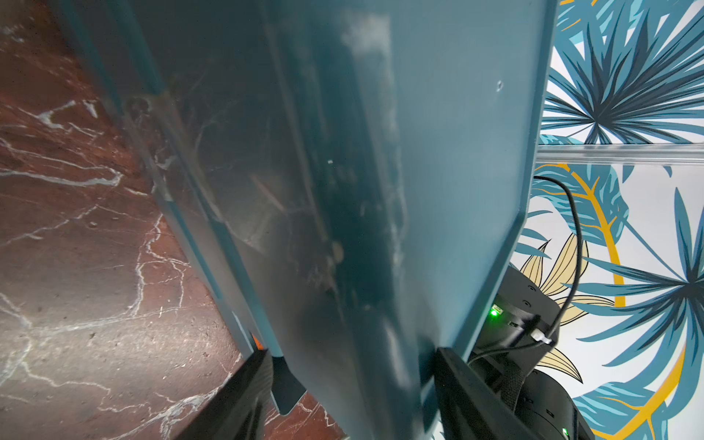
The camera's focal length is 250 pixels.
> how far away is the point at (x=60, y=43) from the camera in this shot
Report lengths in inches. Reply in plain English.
That's 6.0 inches.
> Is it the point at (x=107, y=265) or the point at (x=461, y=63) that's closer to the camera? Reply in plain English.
Closer: the point at (x=461, y=63)
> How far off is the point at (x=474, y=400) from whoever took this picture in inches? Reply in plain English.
Roughly 2.6 inches from the viewpoint.
